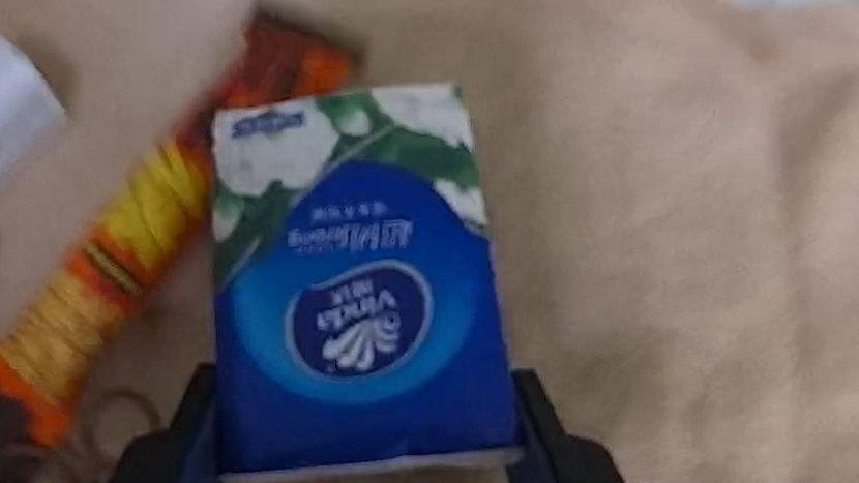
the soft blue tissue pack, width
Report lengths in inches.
approximately 2.0 inches
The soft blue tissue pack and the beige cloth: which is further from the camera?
the beige cloth
